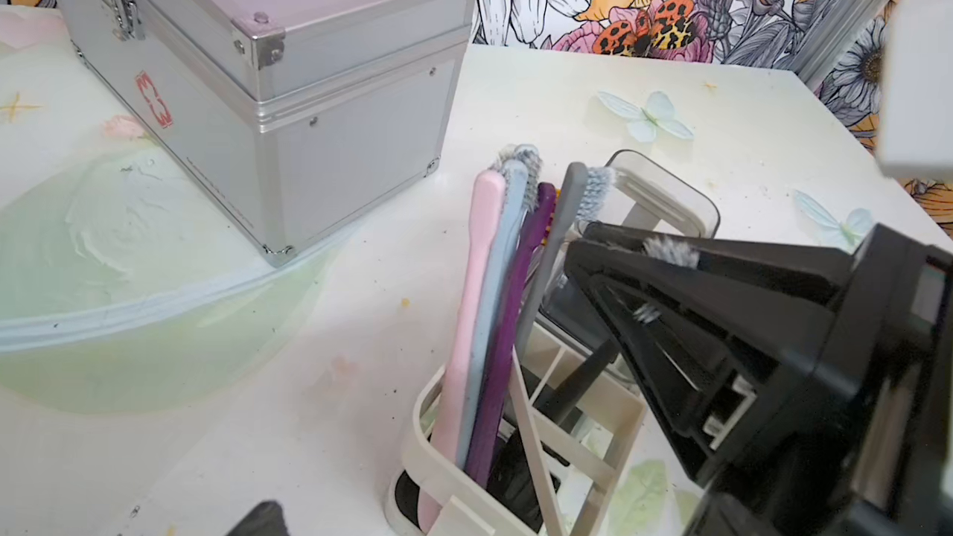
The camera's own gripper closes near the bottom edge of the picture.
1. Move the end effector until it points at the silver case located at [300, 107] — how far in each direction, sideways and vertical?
10.4 cm left; 3.1 cm up
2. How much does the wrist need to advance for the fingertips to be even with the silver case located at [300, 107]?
20.1 cm
